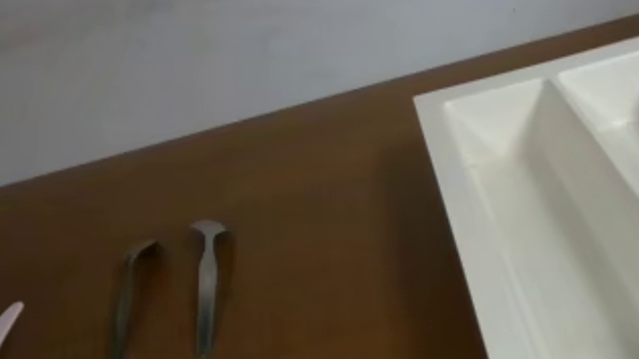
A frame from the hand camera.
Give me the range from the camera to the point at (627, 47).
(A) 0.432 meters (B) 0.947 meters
(A) 0.432 meters
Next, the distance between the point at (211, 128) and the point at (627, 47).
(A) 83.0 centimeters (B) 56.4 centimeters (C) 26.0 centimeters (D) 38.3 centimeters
(D) 38.3 centimeters
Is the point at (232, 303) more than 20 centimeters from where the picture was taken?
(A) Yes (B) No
(A) Yes
